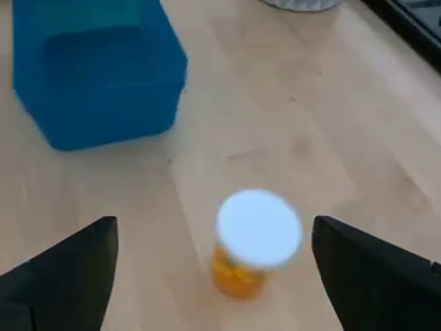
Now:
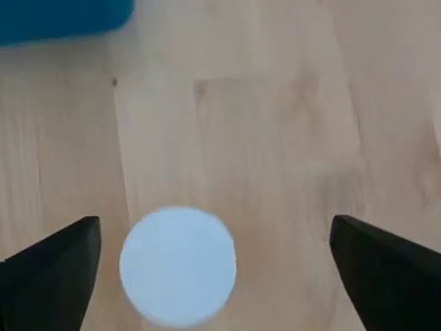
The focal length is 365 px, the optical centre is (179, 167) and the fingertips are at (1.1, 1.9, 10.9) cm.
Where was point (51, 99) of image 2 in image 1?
[124, 176]
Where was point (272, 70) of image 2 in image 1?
[276, 143]
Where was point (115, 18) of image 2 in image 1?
[164, 122]
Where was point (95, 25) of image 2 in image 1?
[152, 128]
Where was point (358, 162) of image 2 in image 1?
[357, 192]
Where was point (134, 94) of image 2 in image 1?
[184, 167]
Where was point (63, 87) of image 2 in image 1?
[132, 168]
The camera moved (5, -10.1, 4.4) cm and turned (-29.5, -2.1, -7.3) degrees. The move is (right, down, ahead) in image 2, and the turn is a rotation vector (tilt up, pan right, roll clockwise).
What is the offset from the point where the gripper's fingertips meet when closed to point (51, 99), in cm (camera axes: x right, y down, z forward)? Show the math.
Same point in image 1: (124, 176)
Lens distortion: small
Corrected for the turn = (124, 176) rotated by (29.5, 2.1, 7.3) degrees = (144, -34)
Disparity in y = -34 - 99 = -133 px
Pixels from centre = -34 - 167 = -201 px
Depth = (focal length · move down - pixels from centre · move ahead) / disparity = (365 · (-10.1) - (-201) · 4.4) / (-133) = (-3686.5 - (-884.4)) / (-133) = -2802.1 / (-133) = 21.1 cm
Right of the camera = (x - centre x) · depth / focal length = (51 - 179) · 21.1 / 365 = -7.4 cm
Down from the camera = (y - centre y) · depth / focal length = (99 - 167) · 21.1 / 365 = -3.9 cm
From the fingertips = (right, down, depth) - fingertips = (-7.4, -3.9, 21.1) - (1.1, 1.9, 10.9) = (-8.5, -5.8, 10.2) cm
Would closing now pinch that exact spot? no
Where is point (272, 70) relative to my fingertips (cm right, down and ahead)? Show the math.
Same point in image 1: (276, 143)
Lens distortion: small
Corrected for the turn = (276, 143) rotated by (29.5, 2.1, 7.3) degrees = (326, -56)
Disparity in y = -56 - 70 = -126 px
Pixels from centre = -56 - 167 = -223 px
Depth = (focal length · move down - pixels from centre · move ahead) / disparity = (365 · (-10.1) - (-223) · 4.4) / (-126) = (-3686.5 - (-981.2)) / (-126) = -2705.3 / (-126) = 21.5 cm
Right of the camera = (x - centre x) · depth / focal length = (272 - 179) · 21.5 / 365 = 5.5 cm
Down from the camera = (y - centre y) · depth / focal length = (70 - 167) · 21.5 / 365 = -5.7 cm
From the fingertips = (right, down, depth) - fingertips = (5.5, -5.7, 21.5) - (1.1, 1.9, 10.9) = (4.4, -7.6, 10.6) cm
Would closing now pinch that exact spot? no
